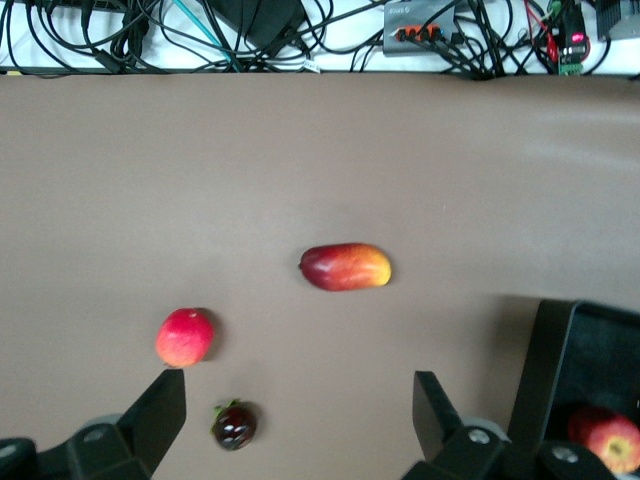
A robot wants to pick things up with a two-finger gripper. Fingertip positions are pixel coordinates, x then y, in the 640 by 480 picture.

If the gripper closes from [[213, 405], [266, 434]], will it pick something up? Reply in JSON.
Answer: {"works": true}

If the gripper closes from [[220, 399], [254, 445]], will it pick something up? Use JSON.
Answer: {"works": true}

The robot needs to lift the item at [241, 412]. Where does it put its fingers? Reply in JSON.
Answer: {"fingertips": [[216, 405], [259, 441]]}

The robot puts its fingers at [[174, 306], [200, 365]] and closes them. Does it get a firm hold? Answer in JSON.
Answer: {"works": true}

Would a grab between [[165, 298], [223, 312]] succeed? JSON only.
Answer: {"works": false, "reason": "misses"}

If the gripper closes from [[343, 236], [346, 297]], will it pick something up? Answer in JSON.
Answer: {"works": true}

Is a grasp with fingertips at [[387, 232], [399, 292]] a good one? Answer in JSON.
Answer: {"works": false, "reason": "slips"}

